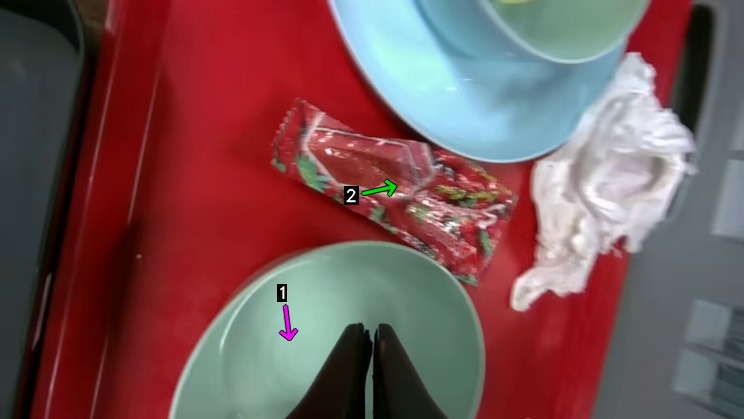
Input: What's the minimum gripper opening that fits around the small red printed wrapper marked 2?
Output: 0.042 metres.
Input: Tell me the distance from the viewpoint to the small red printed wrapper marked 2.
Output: 0.176 metres.
